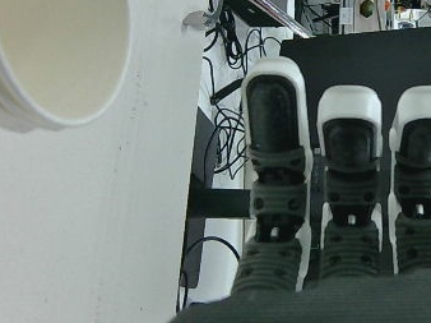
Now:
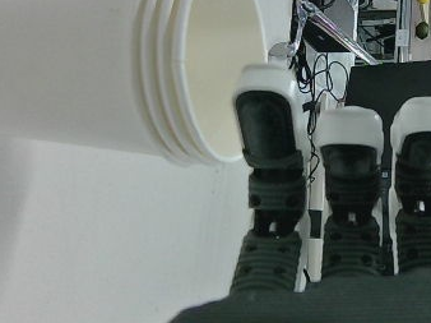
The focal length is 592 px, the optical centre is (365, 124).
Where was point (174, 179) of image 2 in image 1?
[63, 156]
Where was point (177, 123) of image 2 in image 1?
out of view
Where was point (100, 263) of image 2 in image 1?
out of view
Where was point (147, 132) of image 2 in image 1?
out of view
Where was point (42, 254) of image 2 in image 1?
out of view
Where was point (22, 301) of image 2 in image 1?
out of view
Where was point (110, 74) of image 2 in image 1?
out of view
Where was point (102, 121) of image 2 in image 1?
out of view
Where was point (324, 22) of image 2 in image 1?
out of view
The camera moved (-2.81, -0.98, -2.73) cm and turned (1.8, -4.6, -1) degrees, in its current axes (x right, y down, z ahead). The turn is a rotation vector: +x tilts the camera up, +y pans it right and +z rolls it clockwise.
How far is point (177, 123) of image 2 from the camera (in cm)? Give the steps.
In image 1: out of view, so can't triangulate
Depth by eye ~ 20.2 cm
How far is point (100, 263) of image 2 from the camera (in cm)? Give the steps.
In image 1: out of view, so can't triangulate
Depth by eye ~ 35.1 cm
